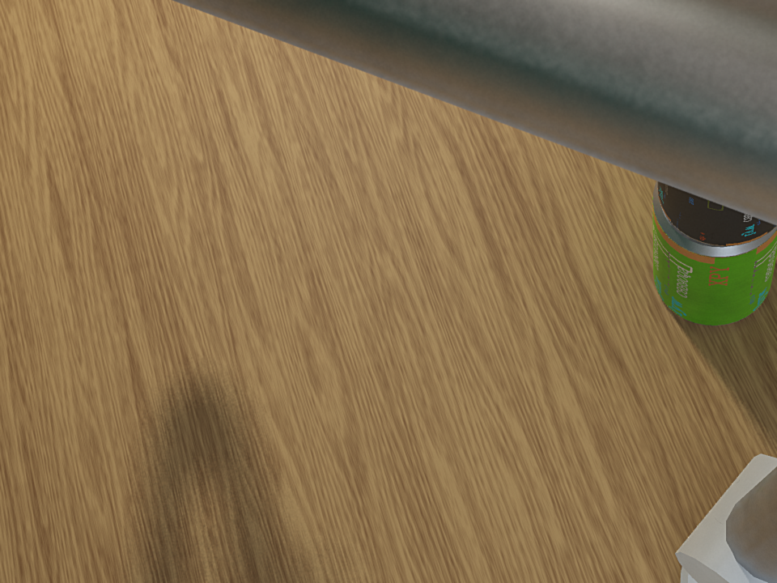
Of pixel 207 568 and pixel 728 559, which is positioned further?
pixel 207 568

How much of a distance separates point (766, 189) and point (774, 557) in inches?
12.26

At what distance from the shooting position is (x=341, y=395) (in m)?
0.827

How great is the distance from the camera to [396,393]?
820mm

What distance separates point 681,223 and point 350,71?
0.329m

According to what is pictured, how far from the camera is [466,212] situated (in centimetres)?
86.4

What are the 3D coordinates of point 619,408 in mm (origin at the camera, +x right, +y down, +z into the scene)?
(145, 73, 787)

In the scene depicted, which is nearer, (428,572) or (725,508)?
(725,508)

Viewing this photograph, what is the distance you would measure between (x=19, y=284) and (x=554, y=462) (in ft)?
1.344

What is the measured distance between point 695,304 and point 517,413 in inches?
5.14

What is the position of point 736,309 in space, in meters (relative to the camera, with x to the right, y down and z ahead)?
(0.214, 0.011, 0.772)

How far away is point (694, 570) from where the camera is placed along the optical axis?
2.010ft

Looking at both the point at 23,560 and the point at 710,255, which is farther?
the point at 23,560

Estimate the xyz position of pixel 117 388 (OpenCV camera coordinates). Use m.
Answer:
(-0.186, 0.066, 0.861)

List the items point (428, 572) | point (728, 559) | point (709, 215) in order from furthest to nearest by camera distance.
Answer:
point (428, 572), point (709, 215), point (728, 559)

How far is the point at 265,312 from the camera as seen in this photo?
0.863 metres

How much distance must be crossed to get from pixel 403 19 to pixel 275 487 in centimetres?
55.7

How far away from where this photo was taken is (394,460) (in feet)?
2.630

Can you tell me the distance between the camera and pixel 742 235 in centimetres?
68.3

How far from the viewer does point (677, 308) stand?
31.07 inches

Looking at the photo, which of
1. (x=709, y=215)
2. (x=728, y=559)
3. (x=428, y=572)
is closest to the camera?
(x=728, y=559)

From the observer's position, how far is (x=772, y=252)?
728mm

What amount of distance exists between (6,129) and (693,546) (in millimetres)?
629
